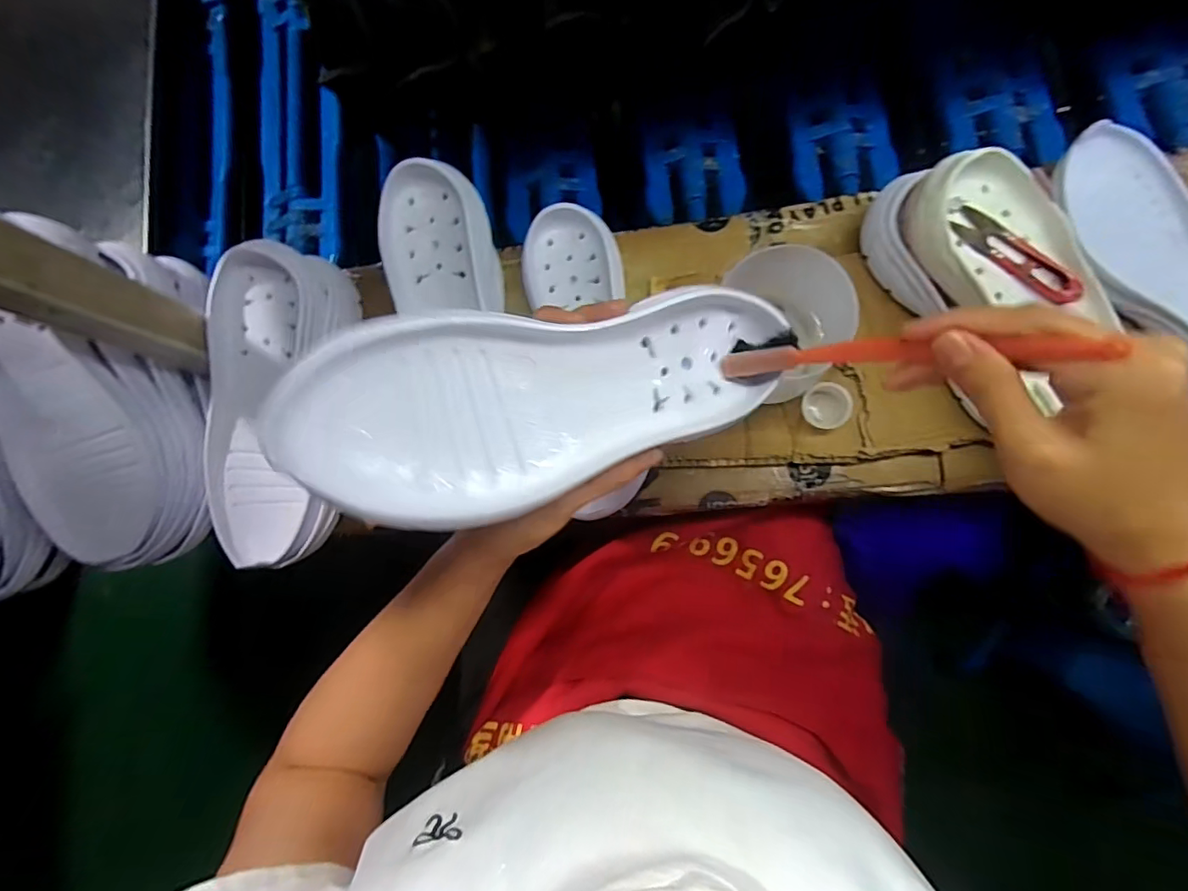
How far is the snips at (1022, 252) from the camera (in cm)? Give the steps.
Opposite edges: (950, 211), (1079, 300)
Real span ≈ 10.7 cm
Span in pixels = √((1079 - 950)² + (300 - 211)²) = 157 px
Focal length ≈ 540 px
Distance = focal length · real span / span in pixels = 540 · 10.7 / 157 = 36.8 cm
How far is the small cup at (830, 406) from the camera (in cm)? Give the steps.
Opposite edges: (800, 406), (854, 406)
Real span ≈ 4.2 cm
Span in pixels = 854 - 800 = 54 px
Distance = focal length · real span / span in pixels = 540 · 4.2 / 54 = 42.0 cm
